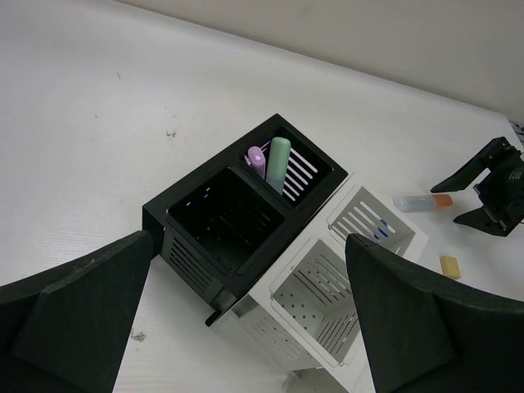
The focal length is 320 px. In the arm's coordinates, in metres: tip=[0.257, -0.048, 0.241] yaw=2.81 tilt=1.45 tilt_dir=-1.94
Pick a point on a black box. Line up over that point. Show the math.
Black box: pixel (176, 237)
Going straight down, the gripper lands at: (185, 329)
Error right in the picture: about -0.027 m
Error up in the picture: about 0.048 m
Picture right, in the arm's axes = (cos(yaw), sin(yaw)) = (cos(2.81), sin(2.81)) = (-0.946, 0.326)
Picture up, in the arm's axes = (-sin(yaw), cos(yaw)) = (-0.326, -0.946)
Move = error right * picture right + error up * picture up = -0.027 * (-0.946, 0.326) + 0.048 * (-0.326, -0.946) = (0.010, -0.054) m
New position = tip + move = (0.257, -0.048) + (0.010, -0.054) = (0.267, -0.102) m
Distance to move = sqrt(0.010^2 + (-0.054)^2) = 0.055 m
Lined up to begin with (within 0.02 m)? 0.055 >= 0.02, so no
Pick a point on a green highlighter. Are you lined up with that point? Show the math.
Green highlighter: pixel (278, 164)
Going straight down, the gripper lands at: (185, 329)
Error right in the picture: about 0.068 m
Error up in the picture: about 0.155 m
Picture right, in the arm's axes = (cos(yaw), sin(yaw)) = (cos(2.81), sin(2.81)) = (-0.946, 0.326)
Picture up, in the arm's axes = (-sin(yaw), cos(yaw)) = (-0.326, -0.946)
Move = error right * picture right + error up * picture up = 0.068 * (-0.946, 0.326) + 0.155 * (-0.326, -0.946) = (-0.115, -0.124) m
New position = tip + move = (0.257, -0.048) + (-0.115, -0.124) = (0.142, -0.172) m
Distance to move = sqrt((-0.115)^2 + (-0.124)^2) = 0.169 m
Lined up (within 0.02 m)? 0.169 >= 0.02, so no
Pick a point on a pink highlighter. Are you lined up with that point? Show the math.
Pink highlighter: pixel (255, 158)
Going straight down, the gripper lands at: (185, 329)
Error right in the picture: about 0.035 m
Error up in the picture: about 0.133 m
Picture right, in the arm's axes = (cos(yaw), sin(yaw)) = (cos(2.81), sin(2.81)) = (-0.946, 0.326)
Picture up, in the arm's axes = (-sin(yaw), cos(yaw)) = (-0.326, -0.946)
Move = error right * picture right + error up * picture up = 0.035 * (-0.946, 0.326) + 0.133 * (-0.326, -0.946) = (-0.076, -0.114) m
New position = tip + move = (0.257, -0.048) + (-0.076, -0.114) = (0.181, -0.162) m
Distance to move = sqrt((-0.076)^2 + (-0.114)^2) = 0.137 m
Lined up (within 0.02 m)? 0.137 >= 0.02, so no
